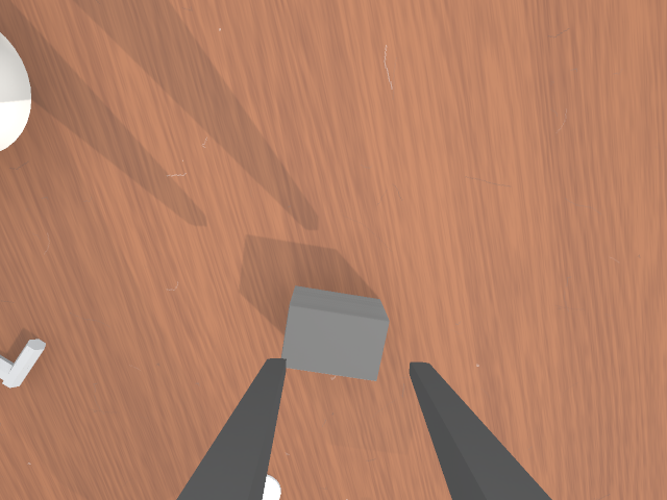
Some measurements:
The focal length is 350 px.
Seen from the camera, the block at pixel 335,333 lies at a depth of 15.2 centimeters.
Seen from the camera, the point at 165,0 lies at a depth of 15.1 centimeters.
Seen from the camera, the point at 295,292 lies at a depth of 16.8 centimeters.
